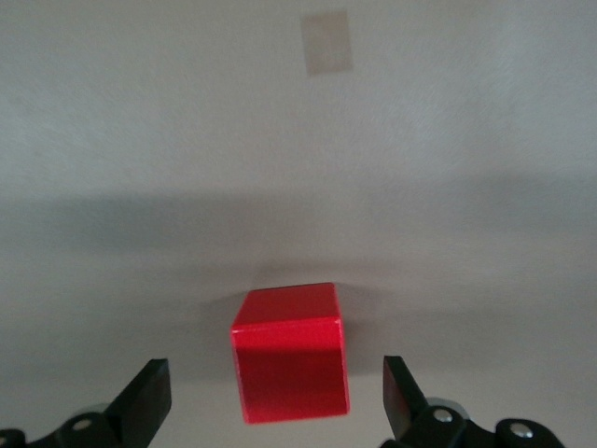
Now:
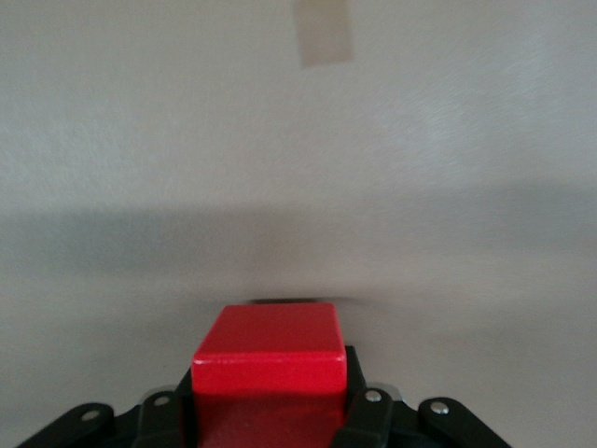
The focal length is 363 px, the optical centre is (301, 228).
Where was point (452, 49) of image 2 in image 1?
[438, 61]
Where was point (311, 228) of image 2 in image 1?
[314, 214]
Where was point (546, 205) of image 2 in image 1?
[516, 197]
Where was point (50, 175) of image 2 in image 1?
[90, 166]
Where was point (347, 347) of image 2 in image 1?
[344, 316]
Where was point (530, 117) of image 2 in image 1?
[504, 120]
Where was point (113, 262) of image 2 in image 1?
[143, 243]
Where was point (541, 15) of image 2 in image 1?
[515, 33]
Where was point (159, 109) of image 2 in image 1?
[184, 110]
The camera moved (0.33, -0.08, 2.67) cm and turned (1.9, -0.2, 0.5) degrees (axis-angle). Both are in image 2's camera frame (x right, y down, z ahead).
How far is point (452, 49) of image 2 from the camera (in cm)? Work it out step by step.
Match in image 1: (438, 61)
Lens distortion: small
With the camera's turn undone = (438, 61) rotated by (-1.9, 0.2, -0.5) degrees = (436, 74)
Shift in y = 74 − 49 = 25 px
Pixels from centre = 74 − 228 = -154 px
Depth = (focal length × move down − pixels from centre × move ahead) / shift = (363 × (-0.08) − (-154) × 2.67) / 25 = (-29.04 − (-411.18)) / 25 = 382.14 / 25 = 15.3 cm
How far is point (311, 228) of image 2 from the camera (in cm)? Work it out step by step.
Match in image 1: (314, 214)
Lens distortion: small
With the camera's turn undone = (314, 214) rotated by (-1.9, 0.2, -0.5) degrees = (315, 226)
Shift in x = 315 − 311 = 4 px, too small to triangulate
Estimated depth ≈ 16.3 cm
